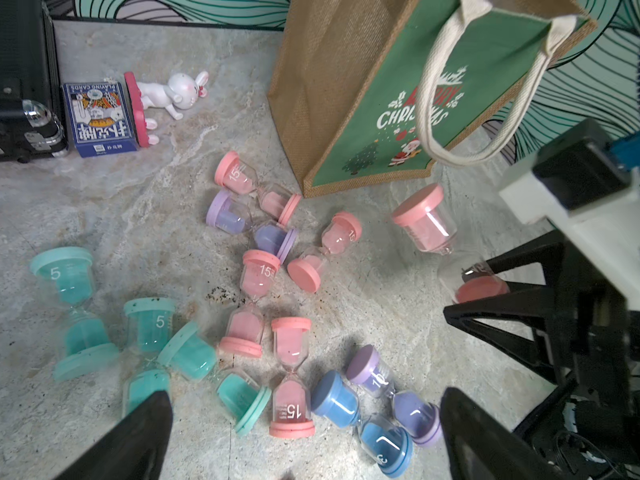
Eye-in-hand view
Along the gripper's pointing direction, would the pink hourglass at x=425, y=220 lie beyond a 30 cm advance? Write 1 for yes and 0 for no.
0

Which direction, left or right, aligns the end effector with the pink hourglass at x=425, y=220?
Right

